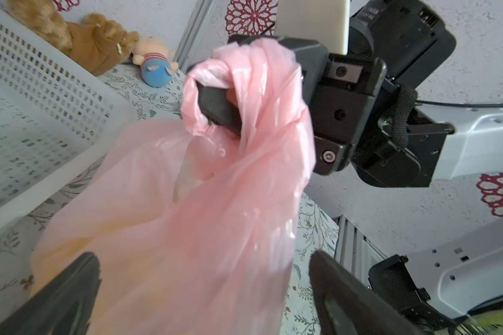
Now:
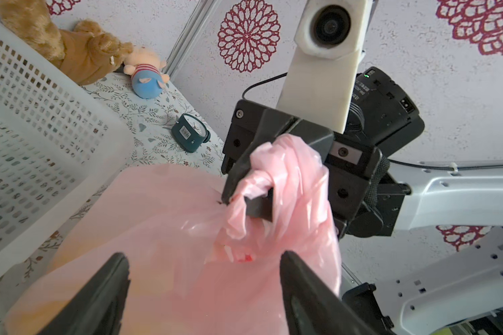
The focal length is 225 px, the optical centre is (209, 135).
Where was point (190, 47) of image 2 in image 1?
[198, 35]
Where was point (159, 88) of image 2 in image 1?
[168, 75]
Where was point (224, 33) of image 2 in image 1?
[231, 15]
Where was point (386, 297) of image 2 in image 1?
[418, 270]
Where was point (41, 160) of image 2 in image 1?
[54, 142]
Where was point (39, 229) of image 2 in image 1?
[41, 189]
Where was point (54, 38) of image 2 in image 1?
[60, 27]
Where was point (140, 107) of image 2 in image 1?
[150, 95]
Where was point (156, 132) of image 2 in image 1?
[167, 117]
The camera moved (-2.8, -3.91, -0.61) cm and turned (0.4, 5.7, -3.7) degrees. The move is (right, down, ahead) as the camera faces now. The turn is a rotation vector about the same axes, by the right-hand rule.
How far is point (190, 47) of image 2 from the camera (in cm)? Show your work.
In image 1: (198, 35)
Lens distortion: small, but non-square pixels can throw off triangulation
Depth ~ 80.2 cm
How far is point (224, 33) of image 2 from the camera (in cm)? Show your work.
In image 1: (231, 15)
Lens distortion: small, but non-square pixels can throw off triangulation
Depth ~ 75.5 cm
